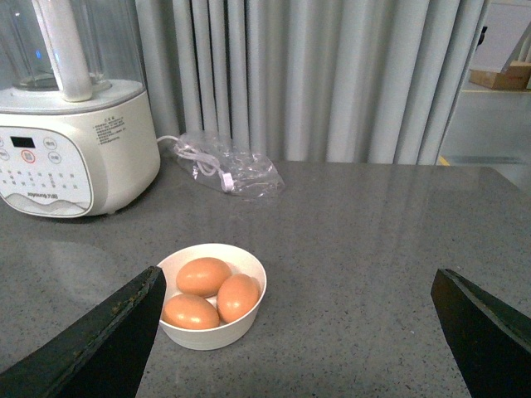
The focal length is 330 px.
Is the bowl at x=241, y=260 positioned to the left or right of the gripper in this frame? Left
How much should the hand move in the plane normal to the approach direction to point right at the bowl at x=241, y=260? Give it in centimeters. Left: 3.6 cm, then down: 17.0 cm
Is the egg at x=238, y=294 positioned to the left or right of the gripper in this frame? Left
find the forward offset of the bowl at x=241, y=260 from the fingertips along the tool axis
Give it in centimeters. Roughly 21.1 cm
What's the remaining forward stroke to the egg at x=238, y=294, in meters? Roughly 0.153 m
